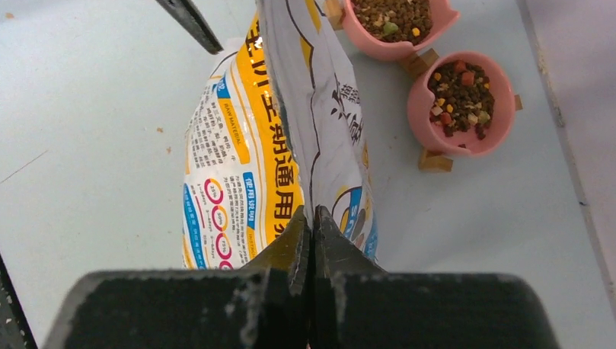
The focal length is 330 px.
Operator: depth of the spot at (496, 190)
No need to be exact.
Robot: ~0.45 m.
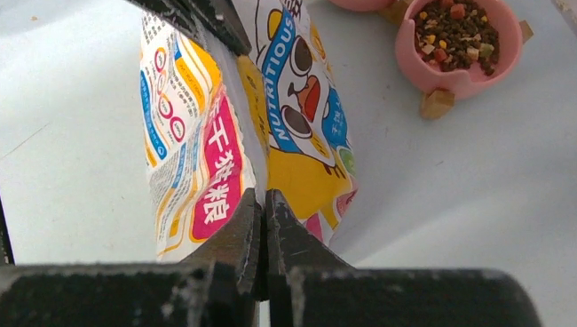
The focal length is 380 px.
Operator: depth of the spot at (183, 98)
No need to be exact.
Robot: ~0.23 m.
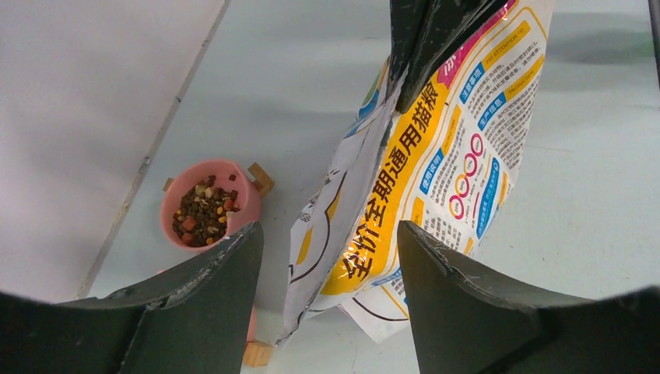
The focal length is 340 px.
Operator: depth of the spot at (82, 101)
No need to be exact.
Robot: ~0.46 m.
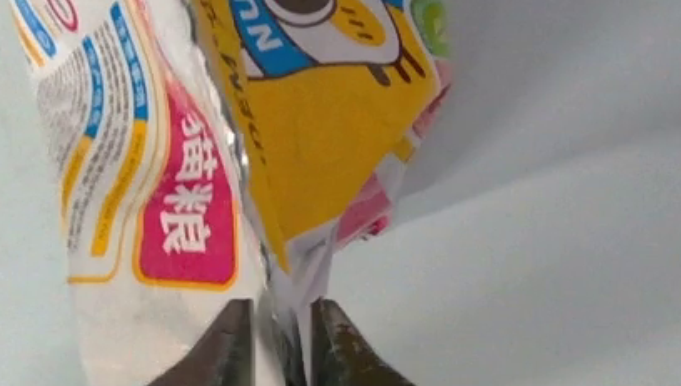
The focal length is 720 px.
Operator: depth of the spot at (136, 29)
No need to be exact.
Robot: ~0.19 m.
